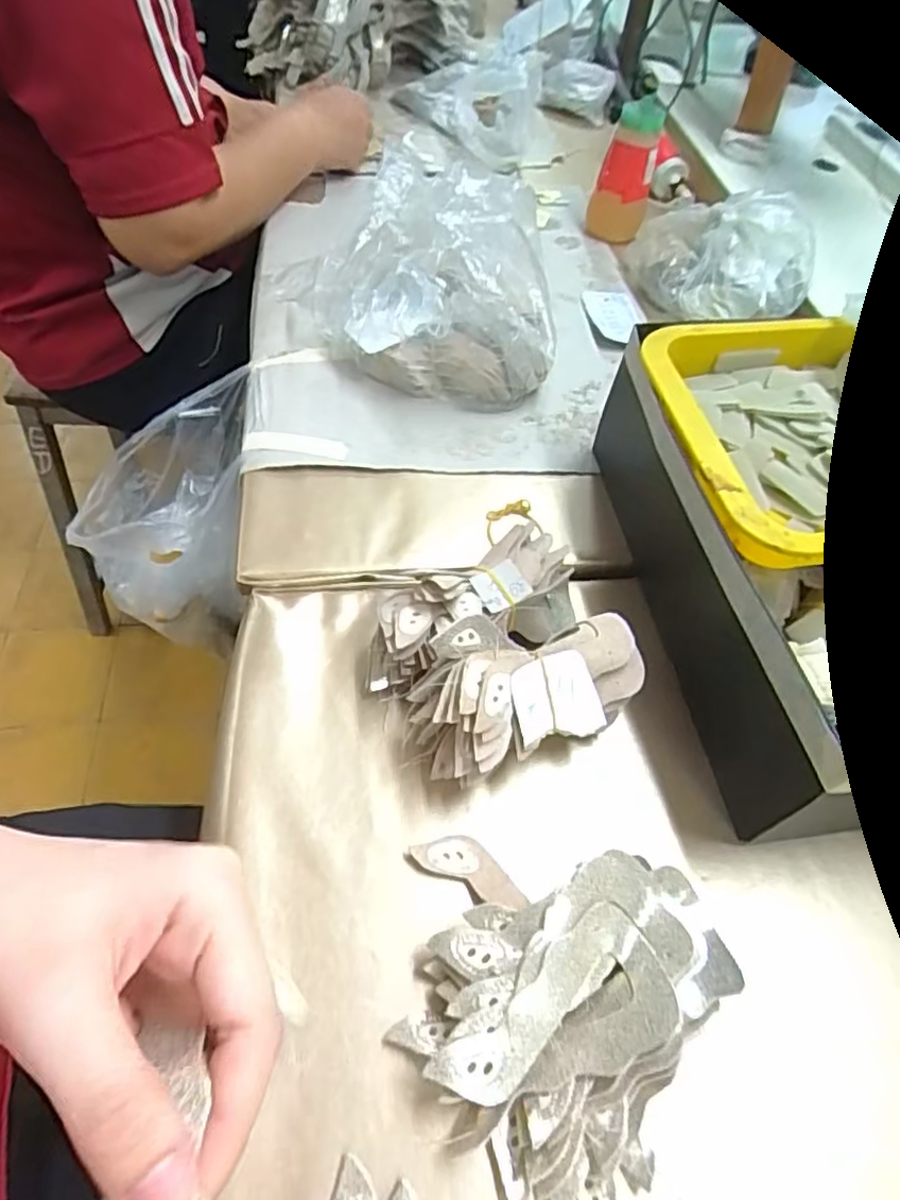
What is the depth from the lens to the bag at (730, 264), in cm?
67.2
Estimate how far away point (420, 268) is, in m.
0.529
